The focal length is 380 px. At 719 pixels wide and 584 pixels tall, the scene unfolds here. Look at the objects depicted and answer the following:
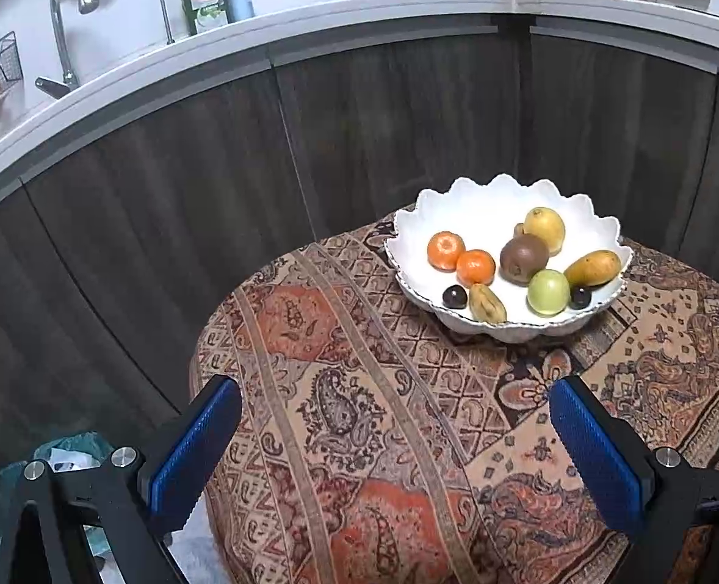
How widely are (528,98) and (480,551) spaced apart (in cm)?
70.1

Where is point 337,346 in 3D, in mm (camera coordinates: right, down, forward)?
(-24, 60, 407)

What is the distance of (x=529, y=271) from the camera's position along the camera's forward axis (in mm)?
390

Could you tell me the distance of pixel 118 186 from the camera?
0.430 metres

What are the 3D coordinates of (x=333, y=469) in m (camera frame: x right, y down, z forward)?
(-0.025, 0.154, 0.299)

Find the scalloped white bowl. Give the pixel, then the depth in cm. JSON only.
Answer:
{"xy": [497, 198], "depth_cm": 49.2}

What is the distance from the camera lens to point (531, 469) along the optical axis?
0.862 feet

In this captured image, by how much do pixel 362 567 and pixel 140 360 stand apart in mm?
549

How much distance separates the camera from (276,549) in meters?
0.245

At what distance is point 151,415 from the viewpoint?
2.214ft

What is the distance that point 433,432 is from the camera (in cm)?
31.2

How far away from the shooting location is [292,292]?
0.484m

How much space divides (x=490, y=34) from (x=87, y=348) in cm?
89.5

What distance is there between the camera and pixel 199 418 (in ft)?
0.286

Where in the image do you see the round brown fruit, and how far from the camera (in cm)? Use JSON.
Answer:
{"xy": [523, 257], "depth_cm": 39.0}

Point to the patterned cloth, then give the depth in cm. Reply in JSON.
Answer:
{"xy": [375, 442], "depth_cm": 31.3}

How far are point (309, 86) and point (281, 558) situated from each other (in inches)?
21.57

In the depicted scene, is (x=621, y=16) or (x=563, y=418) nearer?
(x=563, y=418)

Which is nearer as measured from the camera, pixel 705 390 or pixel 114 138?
pixel 705 390

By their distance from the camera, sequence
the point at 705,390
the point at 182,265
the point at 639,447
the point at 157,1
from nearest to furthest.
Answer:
the point at 639,447, the point at 705,390, the point at 182,265, the point at 157,1
